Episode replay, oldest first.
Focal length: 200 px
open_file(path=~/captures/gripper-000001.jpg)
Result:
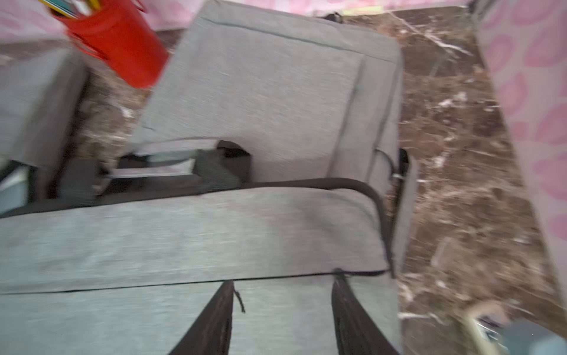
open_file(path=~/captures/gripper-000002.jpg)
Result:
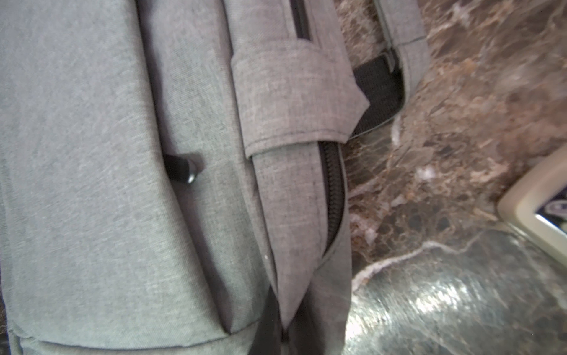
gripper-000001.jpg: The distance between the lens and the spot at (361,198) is 161 millimetres.
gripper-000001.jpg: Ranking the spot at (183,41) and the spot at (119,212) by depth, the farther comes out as the spot at (183,41).
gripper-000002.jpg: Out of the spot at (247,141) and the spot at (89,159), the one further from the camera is the spot at (89,159).
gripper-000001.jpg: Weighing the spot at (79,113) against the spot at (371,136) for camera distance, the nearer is the spot at (371,136).
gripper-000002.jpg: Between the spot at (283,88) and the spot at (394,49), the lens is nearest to the spot at (283,88).
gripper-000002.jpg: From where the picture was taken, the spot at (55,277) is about 115 millimetres away.
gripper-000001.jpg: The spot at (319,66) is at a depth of 253 millimetres.
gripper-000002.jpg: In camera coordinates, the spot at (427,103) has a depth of 108 millimetres.
